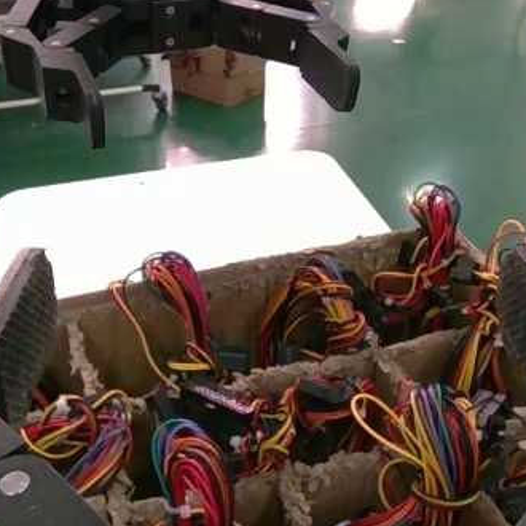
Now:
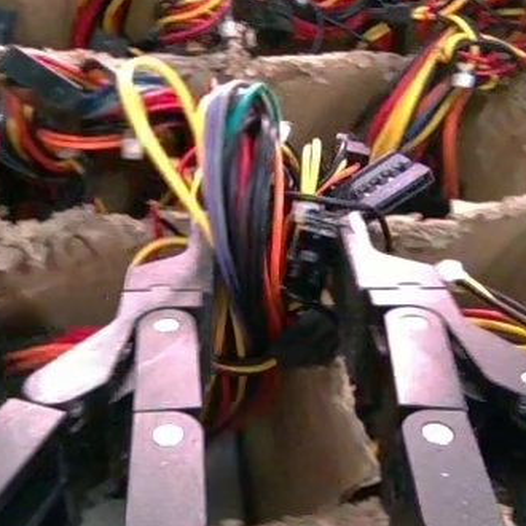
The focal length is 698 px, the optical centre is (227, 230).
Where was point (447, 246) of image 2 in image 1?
[517, 432]
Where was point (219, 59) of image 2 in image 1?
[366, 353]
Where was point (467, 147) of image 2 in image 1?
[505, 374]
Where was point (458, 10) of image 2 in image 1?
[486, 307]
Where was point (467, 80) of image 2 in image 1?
[500, 343]
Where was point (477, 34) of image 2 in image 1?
[499, 319]
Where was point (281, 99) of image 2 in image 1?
[401, 367]
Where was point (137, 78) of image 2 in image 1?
[351, 379]
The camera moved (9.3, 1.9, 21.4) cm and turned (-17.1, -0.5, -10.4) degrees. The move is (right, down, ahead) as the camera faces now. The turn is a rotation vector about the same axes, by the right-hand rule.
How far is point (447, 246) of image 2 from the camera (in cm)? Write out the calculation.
In image 1: (517, 432)
Lens distortion: small
With the camera's turn undone = (517, 432) rotated by (17.1, 0.5, 10.4) degrees = (489, 266)
Shift in x = 489 − 447 = 42 px
Pixels from centre = 489 − 227 = 262 px
Depth = (focal length × move right − pixels from centre × move ahead) ÷ shift = (698 × 9.3 − 262 × 21.4) ÷ 42 = (6491.4 − 5606.8) ÷ 42 = 884.6 ÷ 42 = 21.1 cm
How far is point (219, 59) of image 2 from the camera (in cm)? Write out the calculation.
In image 1: (366, 353)
Lens distortion: small
With the camera's turn undone = (366, 353) rotated by (17.1, 0.5, 10.4) degrees = (365, 168)
Shift in x = 365 − 219 = 146 px
Pixels from centre = 365 − 227 = 138 px
Depth = (focal length × move right − pixels from centre × move ahead) ÷ shift = (698 × 9.3 − 138 × 21.4) ÷ 146 = (6491.4 − 2953.2) ÷ 146 = 3538.2 ÷ 146 = 24.2 cm
